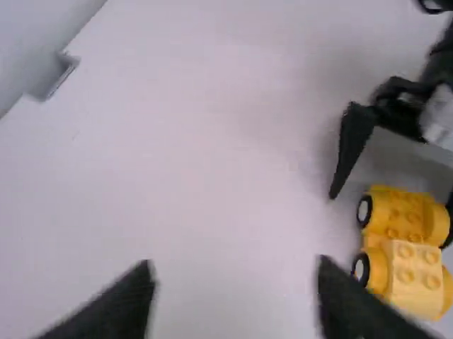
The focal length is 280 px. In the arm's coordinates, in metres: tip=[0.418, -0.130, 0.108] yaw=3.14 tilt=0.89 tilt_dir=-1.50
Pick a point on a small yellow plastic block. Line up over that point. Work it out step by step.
Small yellow plastic block: at (414, 289)
Spot straight below the gripper: (250, 286)
Offset right in the image: about 0.111 m
Offset up in the image: about -0.005 m
Image right, in the arm's axes = (cos(yaw), sin(yaw)) = (cos(3.14), sin(3.14)) = (-1.000, 0.002)
Image up, in the arm's axes = (-sin(yaw), cos(yaw)) = (-0.002, -1.000)
Move = offset right * image right + offset up * image up = 0.111 * (-1.000, 0.002) + (-0.005) * (-0.002, -1.000) = (-0.111, 0.005) m
Target = tip + move = (0.418, -0.130) + (-0.111, 0.005) = (0.307, -0.125) m
Length of the move = sqrt((-0.111)^2 + 0.005^2) = 0.111 m
Lined up already (within 0.02 m)? 0.111 >= 0.02, so no
